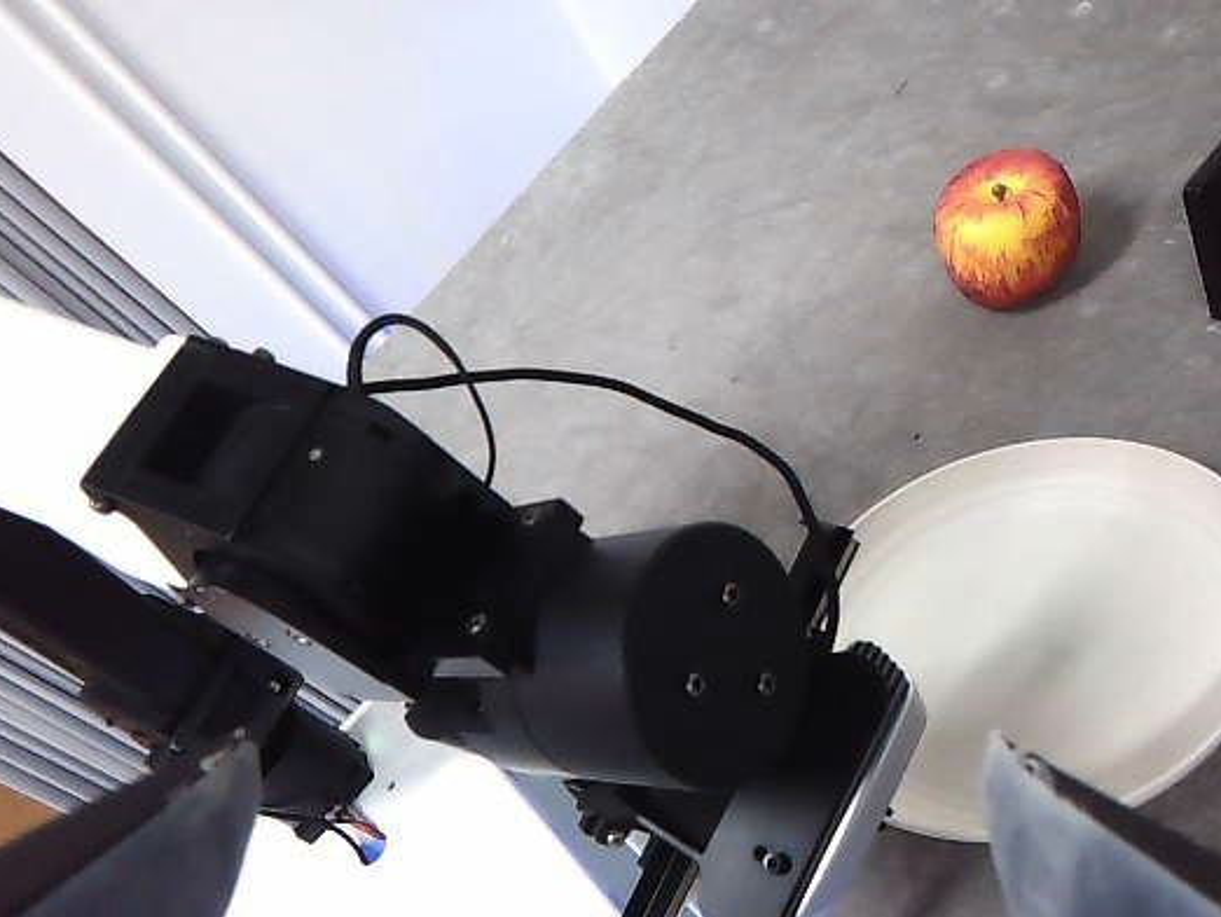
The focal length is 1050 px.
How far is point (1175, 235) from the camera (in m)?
0.528
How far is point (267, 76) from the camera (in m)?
1.333
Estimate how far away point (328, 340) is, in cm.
153.5
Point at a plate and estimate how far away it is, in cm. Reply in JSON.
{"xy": [1095, 611], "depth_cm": 44.2}
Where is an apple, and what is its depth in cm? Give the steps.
Position in the image: (1011, 225)
Endpoints: (978, 157), (1040, 294)
Size in pixels = √((1040 − 978)² + (294 − 157)²) = 150 px
Real size ≈ 7.7 cm
Depth = focal length × real size ÷ size in pixels = 1050 × 7.7 ÷ 150 = 53.9 cm
